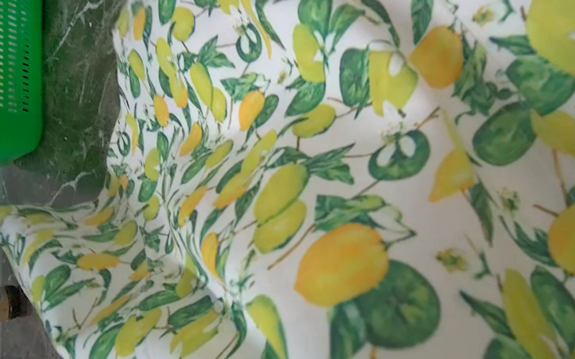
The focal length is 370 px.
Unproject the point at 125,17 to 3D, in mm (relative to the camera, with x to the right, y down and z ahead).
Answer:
(-113, -109, 303)

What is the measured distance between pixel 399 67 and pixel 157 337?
0.529 feet

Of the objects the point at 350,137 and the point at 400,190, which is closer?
the point at 400,190

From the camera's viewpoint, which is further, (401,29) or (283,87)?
(283,87)

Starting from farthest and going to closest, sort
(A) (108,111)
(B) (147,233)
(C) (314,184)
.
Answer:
(A) (108,111), (B) (147,233), (C) (314,184)

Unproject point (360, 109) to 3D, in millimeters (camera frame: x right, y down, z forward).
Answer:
(29, -24, 138)

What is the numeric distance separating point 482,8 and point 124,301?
226 mm

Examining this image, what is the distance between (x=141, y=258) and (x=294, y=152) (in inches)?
6.28

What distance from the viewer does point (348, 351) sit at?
3.05 inches

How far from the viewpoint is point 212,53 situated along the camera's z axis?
21.8 centimetres

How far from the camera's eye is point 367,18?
0.139 meters

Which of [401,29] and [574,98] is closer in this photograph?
[574,98]

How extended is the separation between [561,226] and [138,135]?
288mm

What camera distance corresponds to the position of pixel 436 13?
0.127 meters

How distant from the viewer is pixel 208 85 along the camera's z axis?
225mm

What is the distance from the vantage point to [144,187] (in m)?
0.299

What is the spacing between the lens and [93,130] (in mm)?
408

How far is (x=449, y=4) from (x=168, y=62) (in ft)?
0.601

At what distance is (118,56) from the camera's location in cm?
31.8

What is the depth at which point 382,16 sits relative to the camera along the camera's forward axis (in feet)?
0.458

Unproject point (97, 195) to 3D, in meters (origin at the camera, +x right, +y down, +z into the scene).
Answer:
(-0.176, 0.016, 0.392)

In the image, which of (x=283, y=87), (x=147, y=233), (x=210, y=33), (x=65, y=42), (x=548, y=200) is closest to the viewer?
(x=548, y=200)

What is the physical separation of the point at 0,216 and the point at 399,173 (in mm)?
333
